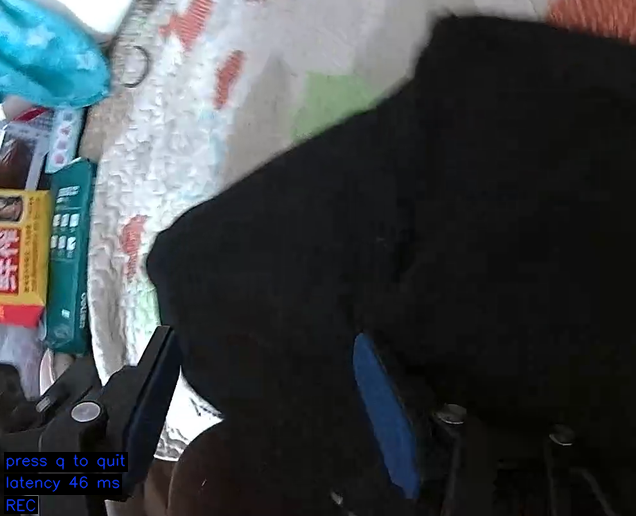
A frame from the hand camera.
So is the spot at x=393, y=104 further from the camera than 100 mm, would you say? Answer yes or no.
Yes.

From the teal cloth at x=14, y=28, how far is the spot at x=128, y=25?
~229 mm.

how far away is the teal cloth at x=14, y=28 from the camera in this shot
~464 mm.

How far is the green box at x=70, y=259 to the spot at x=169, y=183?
~290 mm.

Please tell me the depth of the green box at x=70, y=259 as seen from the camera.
~563 mm.

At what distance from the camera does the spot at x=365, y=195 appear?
~162 mm.

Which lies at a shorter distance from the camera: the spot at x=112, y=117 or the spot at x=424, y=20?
The spot at x=424, y=20.

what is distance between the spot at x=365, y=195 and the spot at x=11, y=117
~852 mm.

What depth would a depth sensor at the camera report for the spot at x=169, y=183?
~423 mm.

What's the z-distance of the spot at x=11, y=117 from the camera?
~618 mm.

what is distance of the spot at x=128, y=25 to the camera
~598 mm.

